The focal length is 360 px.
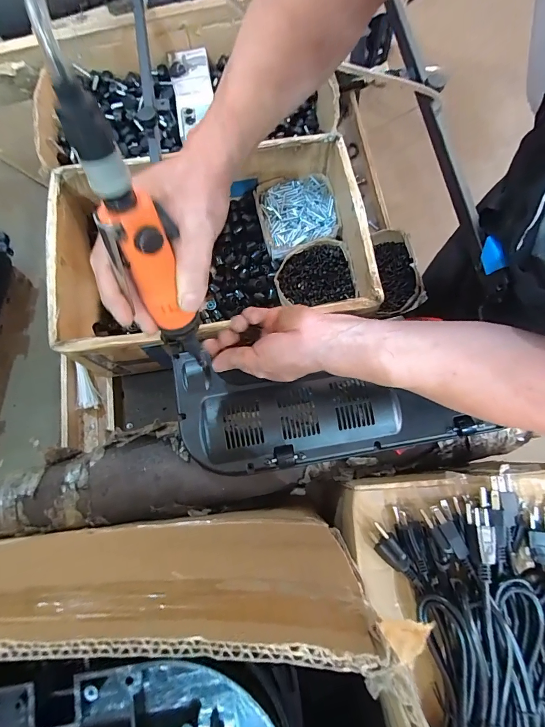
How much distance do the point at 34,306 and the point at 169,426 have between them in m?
1.28

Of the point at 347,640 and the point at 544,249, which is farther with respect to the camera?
the point at 544,249

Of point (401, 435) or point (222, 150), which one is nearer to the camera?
point (222, 150)

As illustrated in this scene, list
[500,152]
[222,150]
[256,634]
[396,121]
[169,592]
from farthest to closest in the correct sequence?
1. [500,152]
2. [396,121]
3. [222,150]
4. [169,592]
5. [256,634]

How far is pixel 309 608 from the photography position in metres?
0.18

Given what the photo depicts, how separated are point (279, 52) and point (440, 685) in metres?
0.62

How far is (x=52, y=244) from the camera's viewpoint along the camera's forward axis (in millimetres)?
584

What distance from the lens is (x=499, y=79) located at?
5.232ft

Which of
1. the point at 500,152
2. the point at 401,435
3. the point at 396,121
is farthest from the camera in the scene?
the point at 500,152

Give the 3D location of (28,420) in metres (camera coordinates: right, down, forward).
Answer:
(-0.944, 0.221, 1.402)

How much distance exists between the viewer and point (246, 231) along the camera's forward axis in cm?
74.9

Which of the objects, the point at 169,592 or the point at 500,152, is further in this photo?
the point at 500,152

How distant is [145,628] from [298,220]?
2.307 feet

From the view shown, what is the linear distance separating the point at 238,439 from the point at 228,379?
79 millimetres

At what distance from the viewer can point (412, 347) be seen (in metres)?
0.37

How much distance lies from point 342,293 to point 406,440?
1.064 feet

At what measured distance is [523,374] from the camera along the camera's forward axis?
13.15 inches

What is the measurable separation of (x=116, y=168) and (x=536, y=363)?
1.234 feet

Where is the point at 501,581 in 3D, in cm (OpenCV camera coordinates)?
(23.0, 21.8, 36.3)

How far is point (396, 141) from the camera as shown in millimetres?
1382

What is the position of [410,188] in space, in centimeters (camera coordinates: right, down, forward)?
(56.4, -71.8, 148.1)

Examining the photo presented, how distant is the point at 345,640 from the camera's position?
148 mm

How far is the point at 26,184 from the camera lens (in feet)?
5.95
